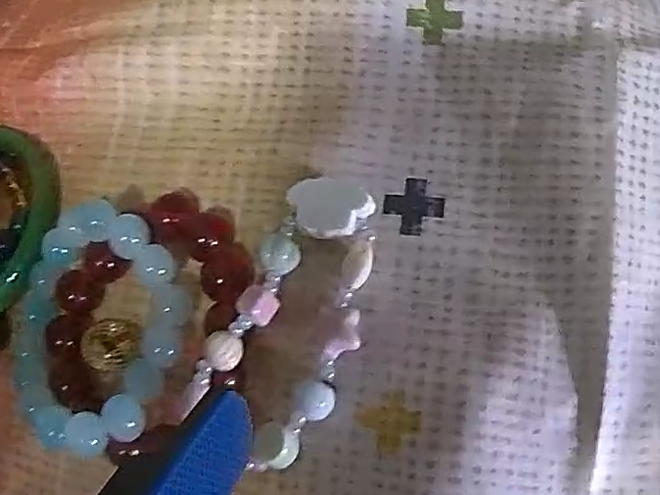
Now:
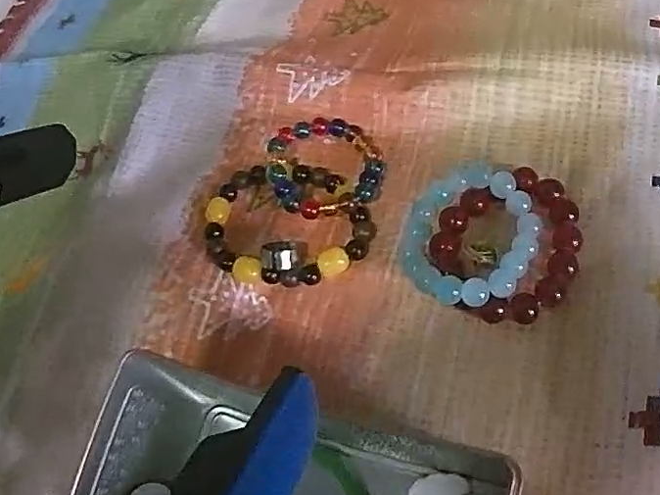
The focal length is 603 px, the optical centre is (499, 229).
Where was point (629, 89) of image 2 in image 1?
[357, 38]
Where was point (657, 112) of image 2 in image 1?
[404, 75]
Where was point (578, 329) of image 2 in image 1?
out of view
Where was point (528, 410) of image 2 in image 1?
out of view
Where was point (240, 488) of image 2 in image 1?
on the gripper
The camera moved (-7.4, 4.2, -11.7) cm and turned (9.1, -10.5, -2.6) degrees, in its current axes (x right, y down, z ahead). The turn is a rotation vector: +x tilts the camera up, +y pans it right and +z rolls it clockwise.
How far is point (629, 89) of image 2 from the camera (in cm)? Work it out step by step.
Same point in image 1: (357, 38)
Lens distortion: too large to triangulate
Depth by eye ≈ 29.9 cm
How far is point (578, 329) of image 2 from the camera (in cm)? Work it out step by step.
Same point in image 1: out of view, so can't triangulate
Depth by eye ≈ 24.5 cm
